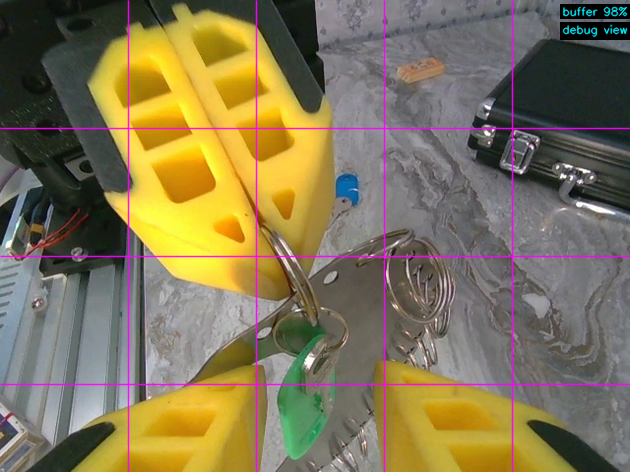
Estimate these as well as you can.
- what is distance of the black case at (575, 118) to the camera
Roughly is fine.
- 0.34 meters
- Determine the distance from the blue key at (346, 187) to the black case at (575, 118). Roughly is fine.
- 0.21 meters
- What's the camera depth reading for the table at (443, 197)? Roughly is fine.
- 0.38 meters
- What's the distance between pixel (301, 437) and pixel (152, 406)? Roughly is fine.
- 0.05 meters
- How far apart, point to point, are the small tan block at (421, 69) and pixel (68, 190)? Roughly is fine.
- 0.47 meters
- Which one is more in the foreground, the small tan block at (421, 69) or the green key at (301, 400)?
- the green key
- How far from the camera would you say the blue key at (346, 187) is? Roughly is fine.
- 0.38 meters
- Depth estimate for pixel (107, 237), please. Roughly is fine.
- 0.35 meters
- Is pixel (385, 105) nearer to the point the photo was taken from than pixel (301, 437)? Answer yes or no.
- no
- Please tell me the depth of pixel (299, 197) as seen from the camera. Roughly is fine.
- 0.08 meters
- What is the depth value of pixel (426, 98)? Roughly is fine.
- 0.51 meters
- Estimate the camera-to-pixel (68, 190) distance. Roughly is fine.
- 0.35 meters
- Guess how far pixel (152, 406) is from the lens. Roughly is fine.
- 0.07 meters
